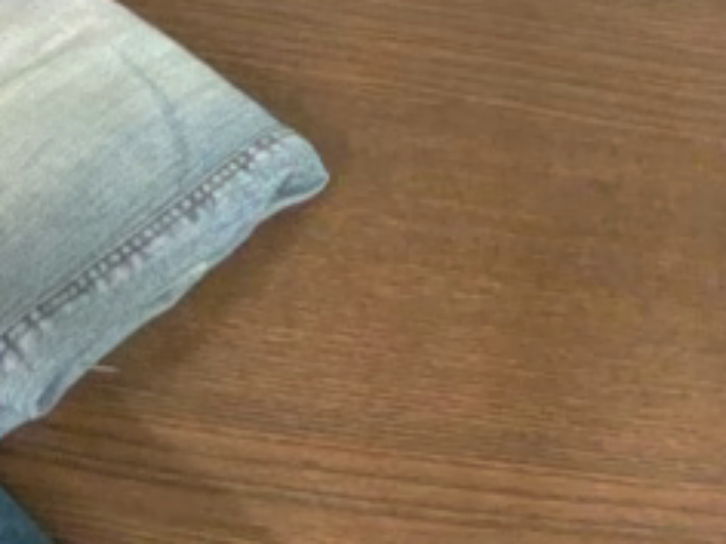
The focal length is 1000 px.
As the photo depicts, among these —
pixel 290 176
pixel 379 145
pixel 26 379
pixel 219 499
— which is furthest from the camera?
pixel 379 145

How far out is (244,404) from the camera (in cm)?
33.7

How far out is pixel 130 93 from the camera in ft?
1.17

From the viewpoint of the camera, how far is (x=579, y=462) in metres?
0.32

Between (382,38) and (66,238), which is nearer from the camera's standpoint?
(66,238)

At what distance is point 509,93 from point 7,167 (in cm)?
18.7

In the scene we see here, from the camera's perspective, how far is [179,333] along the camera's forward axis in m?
0.35

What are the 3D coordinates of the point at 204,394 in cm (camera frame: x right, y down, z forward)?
(-5.3, 4.2, 33.9)

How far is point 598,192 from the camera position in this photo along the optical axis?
370 mm

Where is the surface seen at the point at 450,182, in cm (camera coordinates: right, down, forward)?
(3.3, -3.3, 37.5)

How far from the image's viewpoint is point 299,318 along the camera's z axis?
1.152 ft

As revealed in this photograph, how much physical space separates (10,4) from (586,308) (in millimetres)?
239

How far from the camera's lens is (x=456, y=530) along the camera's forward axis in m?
0.31

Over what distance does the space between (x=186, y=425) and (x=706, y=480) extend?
0.17 meters

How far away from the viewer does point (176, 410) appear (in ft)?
1.10

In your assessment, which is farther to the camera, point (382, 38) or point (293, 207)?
point (382, 38)

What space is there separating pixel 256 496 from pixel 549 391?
10.3cm

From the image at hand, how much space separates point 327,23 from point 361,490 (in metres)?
0.20

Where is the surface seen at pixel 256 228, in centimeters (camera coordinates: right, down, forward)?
(-3.9, -1.6, 36.9)

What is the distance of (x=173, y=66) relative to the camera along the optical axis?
1.212ft

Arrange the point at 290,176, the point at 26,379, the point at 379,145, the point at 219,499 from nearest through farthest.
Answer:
the point at 26,379 → the point at 219,499 → the point at 290,176 → the point at 379,145

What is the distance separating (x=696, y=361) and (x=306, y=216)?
0.15m
